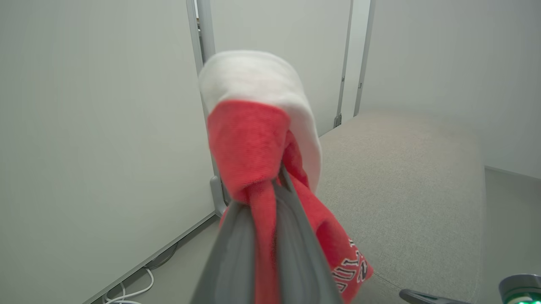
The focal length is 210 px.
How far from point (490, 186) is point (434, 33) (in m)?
0.86

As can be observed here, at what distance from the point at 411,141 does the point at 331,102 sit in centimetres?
70.0

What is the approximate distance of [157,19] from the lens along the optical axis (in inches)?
20.60

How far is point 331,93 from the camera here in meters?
1.34

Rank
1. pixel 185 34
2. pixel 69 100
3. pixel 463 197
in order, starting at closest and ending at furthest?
1. pixel 69 100
2. pixel 463 197
3. pixel 185 34

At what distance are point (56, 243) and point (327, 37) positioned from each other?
1.35 metres

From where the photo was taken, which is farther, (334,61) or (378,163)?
(334,61)

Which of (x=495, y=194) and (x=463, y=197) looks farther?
(x=495, y=194)

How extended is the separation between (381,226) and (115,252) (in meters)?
0.73

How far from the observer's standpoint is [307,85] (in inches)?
43.70

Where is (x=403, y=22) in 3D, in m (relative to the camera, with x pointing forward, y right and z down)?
(1.097, 0.728, -0.668)

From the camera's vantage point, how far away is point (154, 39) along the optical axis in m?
0.53

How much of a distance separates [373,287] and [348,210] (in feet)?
0.50

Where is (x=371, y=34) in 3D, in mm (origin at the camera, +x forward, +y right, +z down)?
(1220, 607, -661)

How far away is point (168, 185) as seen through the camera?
0.68m

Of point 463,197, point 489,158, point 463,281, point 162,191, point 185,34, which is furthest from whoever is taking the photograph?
point 489,158

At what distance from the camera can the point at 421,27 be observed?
3.475 feet

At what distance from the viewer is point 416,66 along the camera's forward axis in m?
1.14

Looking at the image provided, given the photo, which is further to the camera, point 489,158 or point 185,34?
point 489,158

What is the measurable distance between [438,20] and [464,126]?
0.55 meters

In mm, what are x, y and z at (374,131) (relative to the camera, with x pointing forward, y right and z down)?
(826, 419, -53)

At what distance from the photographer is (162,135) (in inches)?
24.28

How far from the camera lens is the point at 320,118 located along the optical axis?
1.33 m
